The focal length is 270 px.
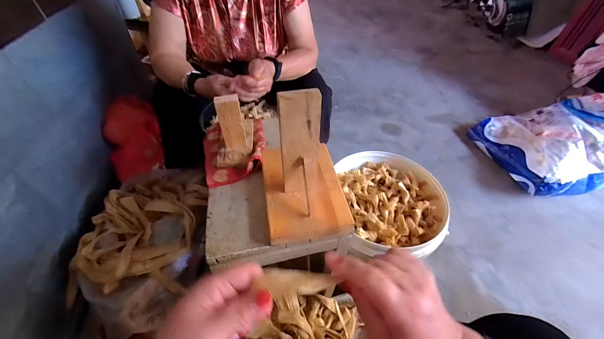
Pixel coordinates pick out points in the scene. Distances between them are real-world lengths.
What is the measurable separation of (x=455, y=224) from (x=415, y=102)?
3.274 feet

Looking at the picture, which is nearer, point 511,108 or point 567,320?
point 567,320

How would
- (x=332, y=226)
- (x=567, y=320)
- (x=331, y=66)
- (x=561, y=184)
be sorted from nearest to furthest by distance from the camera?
(x=332, y=226)
(x=567, y=320)
(x=561, y=184)
(x=331, y=66)

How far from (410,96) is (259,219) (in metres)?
1.636

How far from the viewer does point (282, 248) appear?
45.3 cm

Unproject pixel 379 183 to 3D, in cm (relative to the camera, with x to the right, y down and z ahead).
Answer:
(21.6, 3.9, 74.4)

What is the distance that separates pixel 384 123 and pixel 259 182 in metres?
1.088

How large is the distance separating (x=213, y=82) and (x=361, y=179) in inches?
17.16

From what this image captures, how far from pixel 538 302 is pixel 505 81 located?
61.73 inches

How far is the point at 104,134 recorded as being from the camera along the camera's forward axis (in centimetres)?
101.4

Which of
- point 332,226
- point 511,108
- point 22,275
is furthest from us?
point 511,108

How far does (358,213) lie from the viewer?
627 millimetres

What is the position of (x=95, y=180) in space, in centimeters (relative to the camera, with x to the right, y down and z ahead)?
(-71.3, 3.7, 91.7)

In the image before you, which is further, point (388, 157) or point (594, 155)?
point (594, 155)

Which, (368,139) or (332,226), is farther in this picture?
(368,139)

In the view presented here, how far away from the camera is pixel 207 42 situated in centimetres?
78.8

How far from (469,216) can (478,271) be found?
0.778 feet

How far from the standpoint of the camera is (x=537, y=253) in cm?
94.8

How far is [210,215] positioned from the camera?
19.05 inches

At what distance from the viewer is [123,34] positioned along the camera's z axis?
1.220m

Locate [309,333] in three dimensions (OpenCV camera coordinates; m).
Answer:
(0.016, 0.366, 0.593)

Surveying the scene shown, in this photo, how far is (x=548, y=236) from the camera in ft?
3.277

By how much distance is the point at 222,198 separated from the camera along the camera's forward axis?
51.4cm
